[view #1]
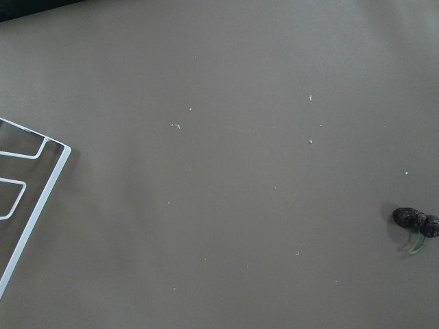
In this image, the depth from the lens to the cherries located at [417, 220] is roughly thirty-four centimetres.
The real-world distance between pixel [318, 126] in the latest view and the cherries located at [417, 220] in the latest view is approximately fifteen centimetres.
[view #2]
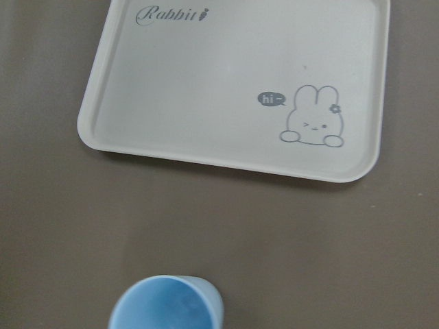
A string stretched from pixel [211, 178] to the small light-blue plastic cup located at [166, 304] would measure thirteen centimetres.
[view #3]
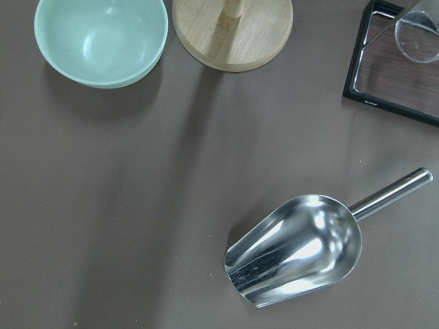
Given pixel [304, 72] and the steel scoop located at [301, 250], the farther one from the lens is pixel [304, 72].
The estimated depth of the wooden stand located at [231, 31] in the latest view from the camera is thirty-nine centimetres.
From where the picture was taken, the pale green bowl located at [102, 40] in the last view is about thirty-eight centimetres away.
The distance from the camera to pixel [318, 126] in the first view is thirty-eight centimetres.
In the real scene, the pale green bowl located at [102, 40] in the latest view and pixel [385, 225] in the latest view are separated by forty-one centimetres, point to point.
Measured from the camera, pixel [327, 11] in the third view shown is forty-one centimetres away.
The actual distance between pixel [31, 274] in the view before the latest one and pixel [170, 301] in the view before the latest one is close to sixteen centimetres.
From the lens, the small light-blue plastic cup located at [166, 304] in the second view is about thirty centimetres away.
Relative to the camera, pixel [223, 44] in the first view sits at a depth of forty centimetres.
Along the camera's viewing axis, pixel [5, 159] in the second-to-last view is thirty-seven centimetres out.
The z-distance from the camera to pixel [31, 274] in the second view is thirty-four centimetres.
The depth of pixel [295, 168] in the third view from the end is thirty-seven centimetres.
